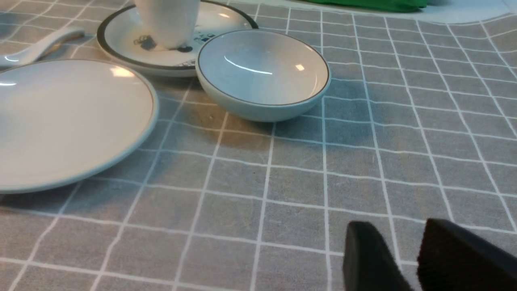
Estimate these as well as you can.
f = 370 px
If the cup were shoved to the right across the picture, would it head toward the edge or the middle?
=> the middle
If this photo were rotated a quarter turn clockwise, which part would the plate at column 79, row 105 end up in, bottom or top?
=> top
